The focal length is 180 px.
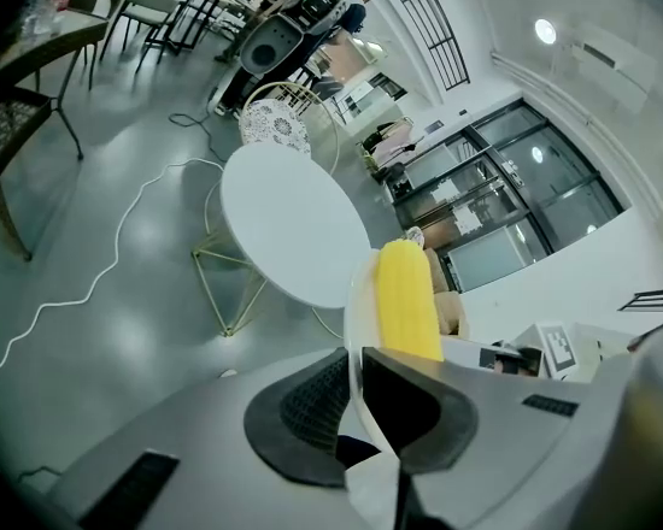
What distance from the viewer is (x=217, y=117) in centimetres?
113.4

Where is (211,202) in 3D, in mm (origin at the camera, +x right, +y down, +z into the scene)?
(-693, -348, 934)

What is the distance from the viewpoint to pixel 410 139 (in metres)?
3.564

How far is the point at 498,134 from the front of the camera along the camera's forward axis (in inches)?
101.99

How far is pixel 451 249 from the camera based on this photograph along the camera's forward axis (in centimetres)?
322.0

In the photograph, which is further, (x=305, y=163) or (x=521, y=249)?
(x=521, y=249)

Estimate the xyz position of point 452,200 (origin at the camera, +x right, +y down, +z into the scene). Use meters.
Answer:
(2.594, -1.404, 3.296)

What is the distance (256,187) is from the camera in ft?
1.181

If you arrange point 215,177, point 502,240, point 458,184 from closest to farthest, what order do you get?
point 215,177 < point 502,240 < point 458,184

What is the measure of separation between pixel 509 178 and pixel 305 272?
4.524 m

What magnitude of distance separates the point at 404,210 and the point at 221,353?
4317mm

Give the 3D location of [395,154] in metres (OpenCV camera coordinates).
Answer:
(1.426, -2.532, 3.595)

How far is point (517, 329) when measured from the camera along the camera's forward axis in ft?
6.289

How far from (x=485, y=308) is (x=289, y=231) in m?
3.375

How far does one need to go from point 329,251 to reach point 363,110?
579.8 cm

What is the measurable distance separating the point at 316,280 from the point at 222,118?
5.634 ft

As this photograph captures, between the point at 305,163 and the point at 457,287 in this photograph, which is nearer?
the point at 305,163

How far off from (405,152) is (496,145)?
2.150 meters

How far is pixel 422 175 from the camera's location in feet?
12.491

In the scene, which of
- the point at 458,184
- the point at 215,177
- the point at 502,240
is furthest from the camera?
the point at 458,184

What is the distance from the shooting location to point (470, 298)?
2.585m

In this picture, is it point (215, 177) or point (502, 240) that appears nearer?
point (215, 177)

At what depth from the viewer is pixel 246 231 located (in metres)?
0.303
